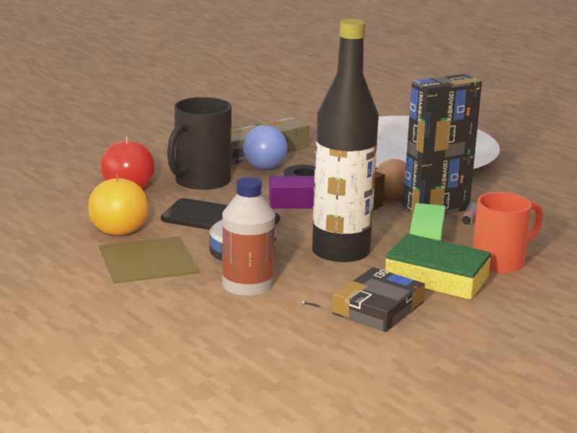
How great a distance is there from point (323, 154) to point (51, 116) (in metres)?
0.693

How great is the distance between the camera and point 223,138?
1674 millimetres

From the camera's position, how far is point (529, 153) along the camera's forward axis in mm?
1868

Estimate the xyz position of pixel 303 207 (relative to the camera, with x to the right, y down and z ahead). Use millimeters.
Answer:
(21, -13, 1636)

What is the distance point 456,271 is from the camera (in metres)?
1.391

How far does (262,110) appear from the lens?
2.029m

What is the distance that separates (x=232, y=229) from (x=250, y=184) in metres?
0.056

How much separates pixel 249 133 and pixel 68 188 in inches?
11.00

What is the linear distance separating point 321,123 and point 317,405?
15.55 inches

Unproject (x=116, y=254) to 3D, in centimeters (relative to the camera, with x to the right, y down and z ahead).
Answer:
(-21.8, 4.8, 148.0)

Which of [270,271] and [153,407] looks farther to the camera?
[270,271]

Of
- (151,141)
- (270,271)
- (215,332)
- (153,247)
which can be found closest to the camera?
(215,332)

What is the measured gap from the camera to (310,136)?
1.914 meters

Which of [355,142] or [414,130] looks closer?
[355,142]

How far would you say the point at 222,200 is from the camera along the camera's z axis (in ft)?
5.429

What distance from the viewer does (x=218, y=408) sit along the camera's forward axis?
117.0cm

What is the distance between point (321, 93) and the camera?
6.970 feet

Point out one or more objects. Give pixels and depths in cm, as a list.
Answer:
- ball (393, 177): 164.6 cm
- bottle (345, 156): 142.6 cm
